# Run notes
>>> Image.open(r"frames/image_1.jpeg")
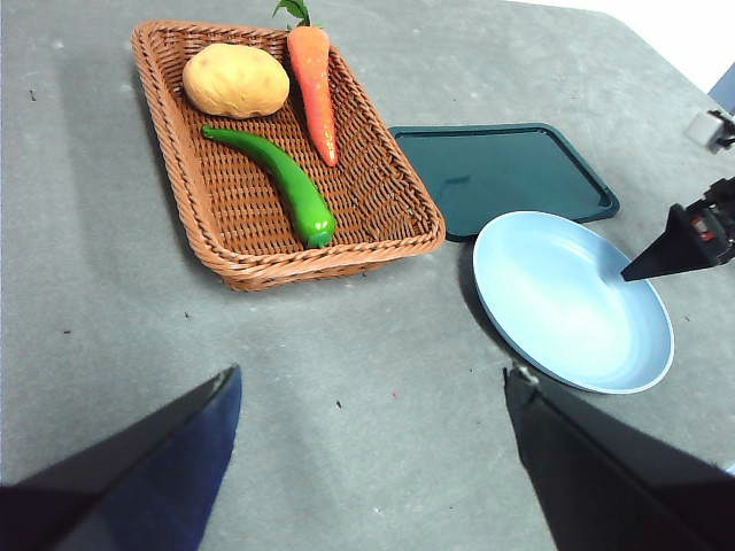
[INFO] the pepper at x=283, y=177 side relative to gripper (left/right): Left.
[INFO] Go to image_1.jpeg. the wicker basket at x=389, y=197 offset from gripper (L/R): Right by 12 mm.
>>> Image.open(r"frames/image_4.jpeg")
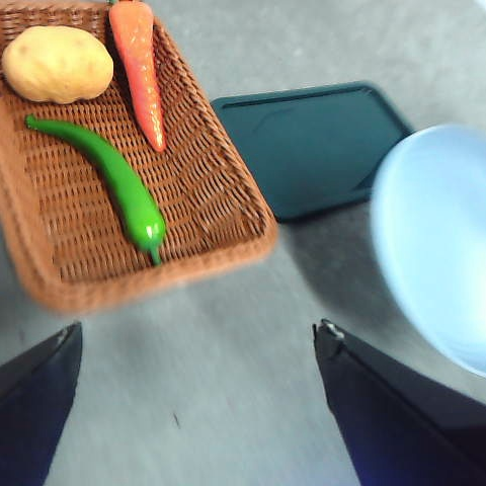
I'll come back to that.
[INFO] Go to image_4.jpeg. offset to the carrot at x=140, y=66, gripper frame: Left by 55 mm, up by 76 mm and forward by 334 mm.
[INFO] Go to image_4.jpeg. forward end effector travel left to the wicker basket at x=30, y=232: 172 mm.
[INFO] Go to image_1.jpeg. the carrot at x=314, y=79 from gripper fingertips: 418 mm.
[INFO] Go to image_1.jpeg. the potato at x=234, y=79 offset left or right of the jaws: Left by 122 mm.
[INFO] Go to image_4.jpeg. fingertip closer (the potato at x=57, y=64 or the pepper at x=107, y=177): The pepper.
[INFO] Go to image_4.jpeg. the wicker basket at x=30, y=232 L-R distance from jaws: Left by 112 mm.
